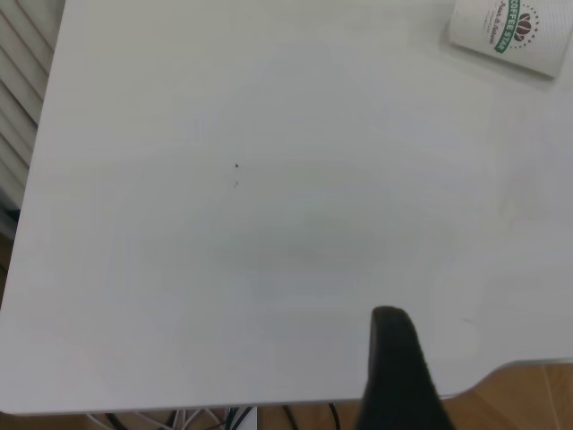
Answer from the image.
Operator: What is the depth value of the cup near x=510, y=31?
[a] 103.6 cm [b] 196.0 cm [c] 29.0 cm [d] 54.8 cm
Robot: [d]
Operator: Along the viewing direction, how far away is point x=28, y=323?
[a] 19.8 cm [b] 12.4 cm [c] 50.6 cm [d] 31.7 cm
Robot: [c]
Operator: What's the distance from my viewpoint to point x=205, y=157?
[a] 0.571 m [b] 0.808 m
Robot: [a]
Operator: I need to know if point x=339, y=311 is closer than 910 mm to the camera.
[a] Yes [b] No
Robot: [a]
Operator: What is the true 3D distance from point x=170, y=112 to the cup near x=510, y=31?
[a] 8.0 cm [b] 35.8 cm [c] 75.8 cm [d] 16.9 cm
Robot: [b]
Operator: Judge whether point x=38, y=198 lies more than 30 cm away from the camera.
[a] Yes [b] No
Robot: [a]
